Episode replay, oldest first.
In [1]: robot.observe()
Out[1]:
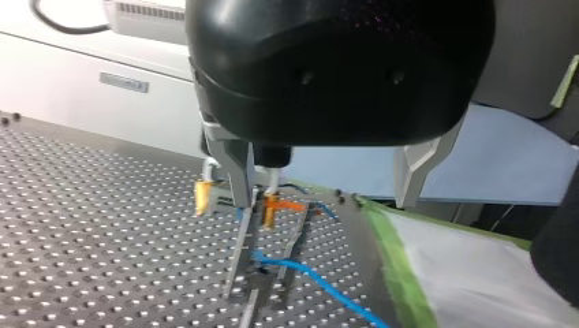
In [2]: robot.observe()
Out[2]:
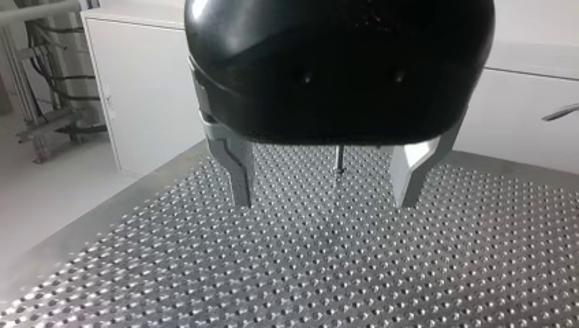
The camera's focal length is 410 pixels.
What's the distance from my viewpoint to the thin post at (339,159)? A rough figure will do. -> About 64 cm
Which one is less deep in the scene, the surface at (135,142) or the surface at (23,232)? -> The surface at (23,232)
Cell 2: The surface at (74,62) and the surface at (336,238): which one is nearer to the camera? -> The surface at (336,238)
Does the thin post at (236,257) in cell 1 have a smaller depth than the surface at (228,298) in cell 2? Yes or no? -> Yes
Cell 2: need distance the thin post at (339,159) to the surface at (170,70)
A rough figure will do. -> About 106 cm
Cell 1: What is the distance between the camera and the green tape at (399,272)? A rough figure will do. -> About 49 cm
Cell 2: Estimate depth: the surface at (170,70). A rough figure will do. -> About 150 cm
